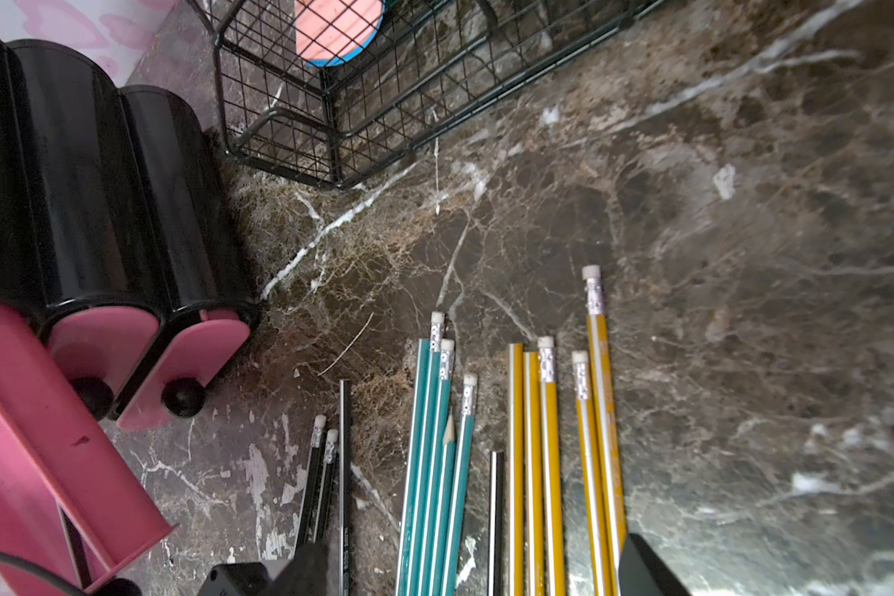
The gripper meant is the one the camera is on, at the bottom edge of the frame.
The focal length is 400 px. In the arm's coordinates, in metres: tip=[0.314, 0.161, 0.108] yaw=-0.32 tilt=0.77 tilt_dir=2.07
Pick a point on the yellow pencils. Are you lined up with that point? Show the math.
Yellow pencils: at (536, 476)
Where the gripper would land if lowered straight down: (586, 475)
Error right in the image ≈ -0.023 m
Error up in the image ≈ -0.004 m
Image right, in the arm's axes = (cos(yaw), sin(yaw)) = (cos(-0.32), sin(-0.32)) = (0.949, -0.315)
Image up, in the arm's axes = (-sin(yaw), cos(yaw)) = (0.315, 0.949)
Move = error right × image right + error up × image up = -0.023 × (0.949, -0.315) + (-0.004) × (0.315, 0.949) = (-0.023, 0.003) m
Target = tip + move = (0.314, 0.161) + (-0.023, 0.003) = (0.291, 0.164) m
Distance to move = √((-0.023)² + 0.003²) = 0.023 m
Lined up (within 0.02 m)? 0.023 ≥ 0.02, so no
